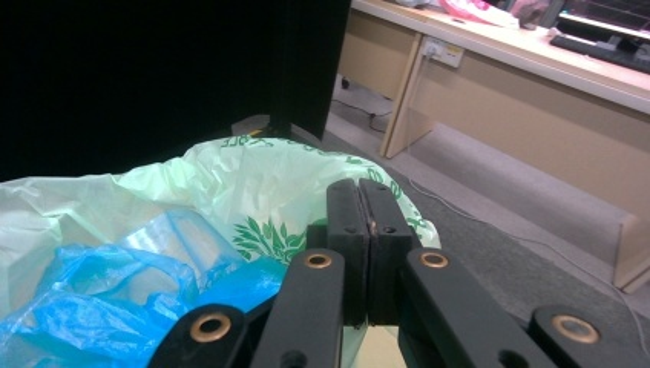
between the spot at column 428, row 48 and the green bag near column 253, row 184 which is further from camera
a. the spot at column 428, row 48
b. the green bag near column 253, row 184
a

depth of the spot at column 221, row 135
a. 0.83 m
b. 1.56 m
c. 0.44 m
b

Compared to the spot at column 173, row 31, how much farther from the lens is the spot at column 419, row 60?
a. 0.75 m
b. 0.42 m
b

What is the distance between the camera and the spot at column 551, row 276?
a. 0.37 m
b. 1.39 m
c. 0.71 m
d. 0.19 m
b

